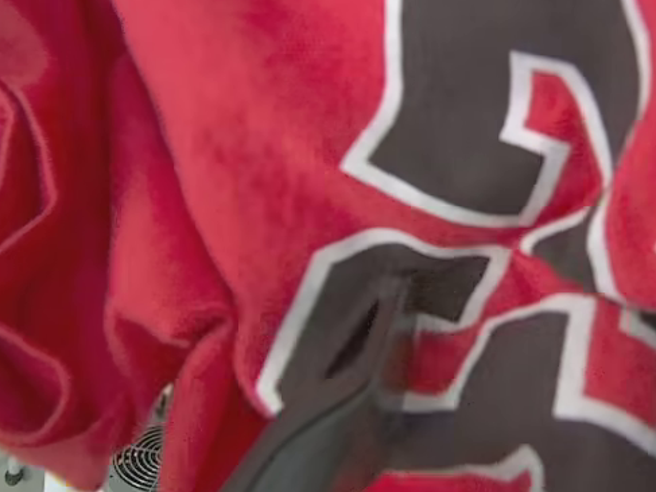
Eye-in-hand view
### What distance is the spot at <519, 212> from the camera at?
about 9.1 cm

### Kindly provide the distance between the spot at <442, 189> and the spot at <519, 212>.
about 1.2 cm

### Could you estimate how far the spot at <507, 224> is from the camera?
about 9.2 cm

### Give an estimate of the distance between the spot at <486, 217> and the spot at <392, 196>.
about 1.5 cm

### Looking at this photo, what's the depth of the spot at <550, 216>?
about 9.0 cm

